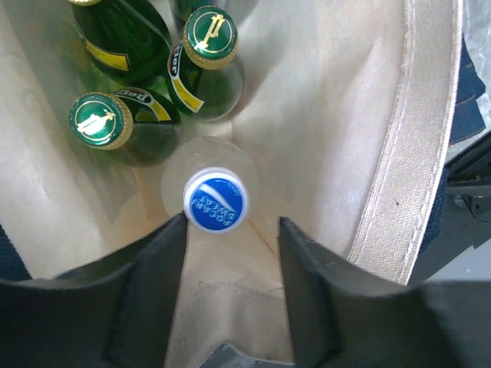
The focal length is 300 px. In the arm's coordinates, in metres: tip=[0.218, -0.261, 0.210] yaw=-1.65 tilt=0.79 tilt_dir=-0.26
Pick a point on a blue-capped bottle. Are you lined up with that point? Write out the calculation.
Blue-capped bottle: pixel (210, 179)
Where the gripper would land if lowered straight down: (232, 221)
Error right in the image ~ -0.011 m
Error up in the image ~ 0.022 m
Image right, in the arm's axes = (cos(yaw), sin(yaw)) = (cos(-1.65), sin(-1.65)) = (-0.079, -0.997)
Image up, in the arm's axes = (-sin(yaw), cos(yaw)) = (0.997, -0.079)
Move = error right * image right + error up * image up = -0.011 * (-0.079, -0.997) + 0.022 * (0.997, -0.079) = (0.023, 0.009) m
Goal = tip + move = (0.218, -0.261) + (0.023, 0.009) = (0.241, -0.252) m
Distance to move = sqrt(0.023**2 + 0.009**2) = 0.025 m
Lined up (within 0.02 m)? 0.025 >= 0.02, so no
